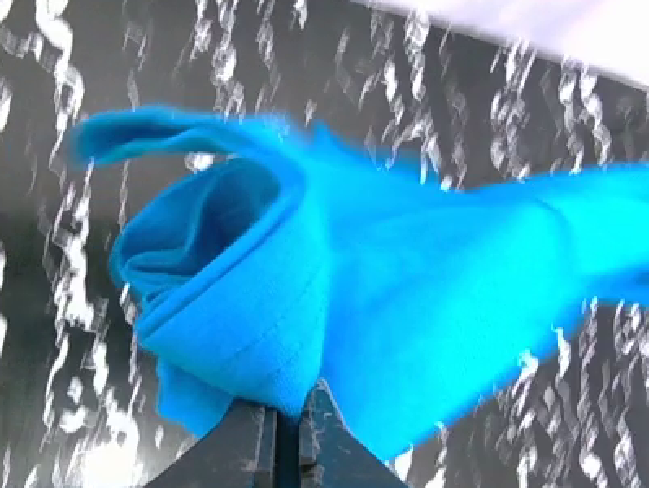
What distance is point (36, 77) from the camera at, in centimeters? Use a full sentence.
In this image, the depth of point (36, 77) is roughly 47.3 centimeters.

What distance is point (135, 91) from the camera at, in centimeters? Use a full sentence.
In this image, the depth of point (135, 91) is roughly 50.8 centimeters.

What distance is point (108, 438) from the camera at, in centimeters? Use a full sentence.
In this image, the depth of point (108, 438) is roughly 43.8 centimeters.

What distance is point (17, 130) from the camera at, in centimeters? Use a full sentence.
In this image, the depth of point (17, 130) is roughly 45.7 centimeters.

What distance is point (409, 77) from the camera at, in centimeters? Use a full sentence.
In this image, the depth of point (409, 77) is roughly 65.3 centimeters.

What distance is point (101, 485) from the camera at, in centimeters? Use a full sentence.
In this image, the depth of point (101, 485) is roughly 42.8 centimeters.

